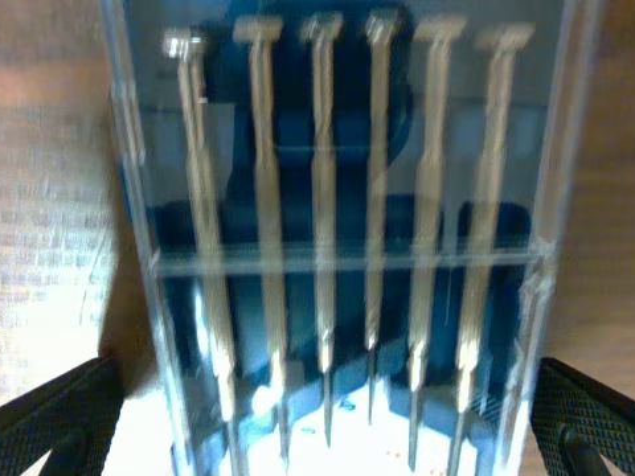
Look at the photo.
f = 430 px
How far the fingers are from the screwdriver @ 504,40? Tell me briefly.
Estimated at 3in.
